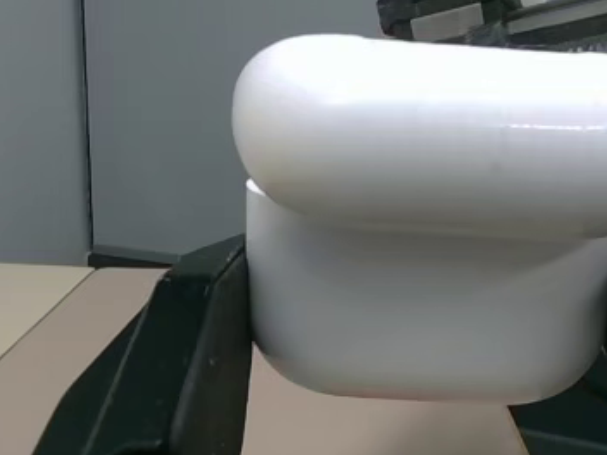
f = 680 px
1. What's the camera's distance to the spot at (469, 109), in centimetres? Roughly is fine.
Looks like 7cm.
2. From the camera's point of view, is the spot at (587, 105) more than 3.8cm away?
yes
3. How far does the spot at (509, 376) sit from the spot at (469, 109), in centimetres? Roughly is fine.
It's about 4cm.
